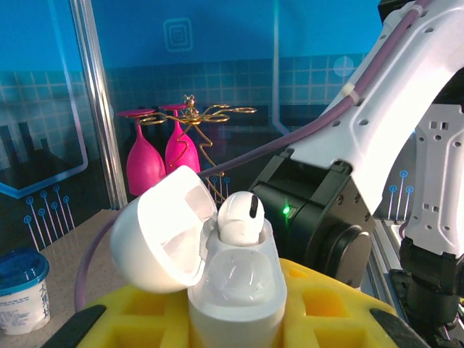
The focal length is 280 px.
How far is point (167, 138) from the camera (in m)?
0.81
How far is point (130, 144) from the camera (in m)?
0.84
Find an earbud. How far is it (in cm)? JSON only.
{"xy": [233, 225], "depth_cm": 7.7}
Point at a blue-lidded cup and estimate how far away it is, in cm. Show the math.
Pixel: (25, 268)
Edge pixels: (25, 249), (25, 333)
Apparent span = 333 − 249 = 84 px
True span ≈ 12.7 cm
Depth = focal length × true span / apparent span = 280 × 12.7 / 84 = 42.3 cm
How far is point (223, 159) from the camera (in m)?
0.78
